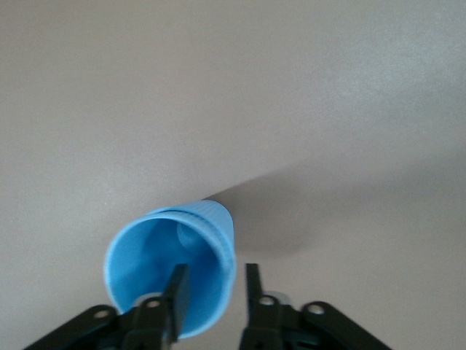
Left or right: where is the blue cup relative to the jaws? -> left
What forward advance puts the fingertips level with the blue cup? Use cm. Just the number. -> 3
